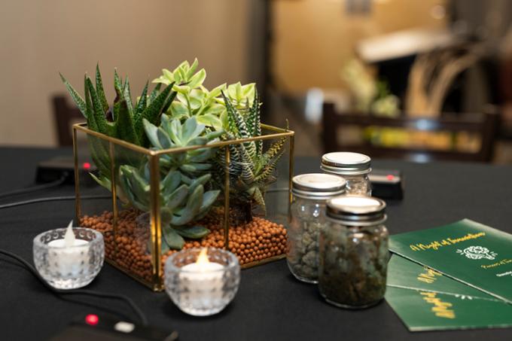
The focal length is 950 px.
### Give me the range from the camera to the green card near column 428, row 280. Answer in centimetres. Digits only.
111.3

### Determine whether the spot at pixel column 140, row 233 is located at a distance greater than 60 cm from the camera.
yes

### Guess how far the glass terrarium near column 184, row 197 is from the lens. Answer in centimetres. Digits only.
107.6

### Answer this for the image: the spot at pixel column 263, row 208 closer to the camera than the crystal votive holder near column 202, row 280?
no

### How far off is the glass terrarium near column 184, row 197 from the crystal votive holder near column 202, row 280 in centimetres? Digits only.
12.2

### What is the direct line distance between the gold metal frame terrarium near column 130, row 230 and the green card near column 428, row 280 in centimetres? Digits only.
35.4

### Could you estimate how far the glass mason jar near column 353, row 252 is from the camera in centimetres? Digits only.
101.0

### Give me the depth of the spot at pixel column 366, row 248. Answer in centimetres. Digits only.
101.0

